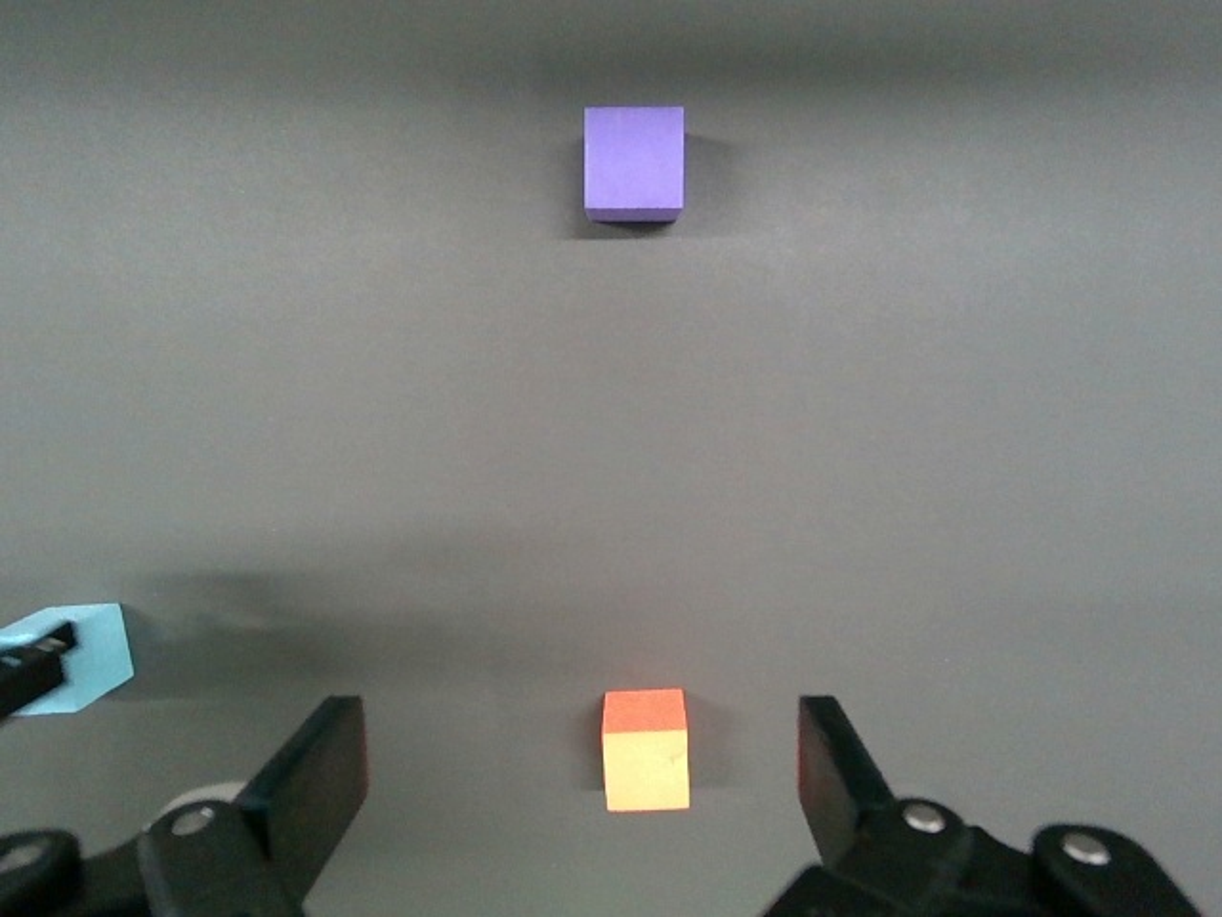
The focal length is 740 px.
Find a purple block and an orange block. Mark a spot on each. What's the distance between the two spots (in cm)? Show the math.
Purple block: pixel (634, 161), depth ≈ 45.7 cm
Orange block: pixel (644, 749), depth ≈ 52.1 cm
Gap across the image ≈ 39.0 cm
Depth gap = 52.1 − 45.7 = 6.4 cm
Total distance = √(gap across the image² + depth gap²) = √(39.0² + 6.4²) = 39.5 cm
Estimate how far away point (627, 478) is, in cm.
54.9
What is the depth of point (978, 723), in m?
0.580
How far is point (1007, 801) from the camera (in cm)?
59.2
